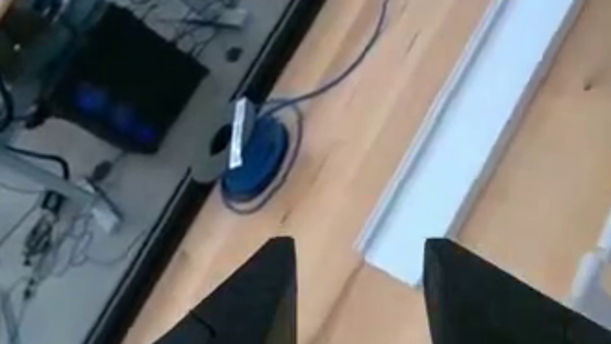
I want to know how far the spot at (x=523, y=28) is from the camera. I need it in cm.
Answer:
31.8 cm
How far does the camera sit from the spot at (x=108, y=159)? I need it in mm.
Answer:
3067 mm
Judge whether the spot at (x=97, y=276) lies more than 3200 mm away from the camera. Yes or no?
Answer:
No
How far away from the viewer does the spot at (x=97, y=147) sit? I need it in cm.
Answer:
308.8 cm
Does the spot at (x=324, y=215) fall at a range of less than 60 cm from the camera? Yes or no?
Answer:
Yes
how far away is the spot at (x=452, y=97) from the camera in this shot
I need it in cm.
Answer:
33.2 cm
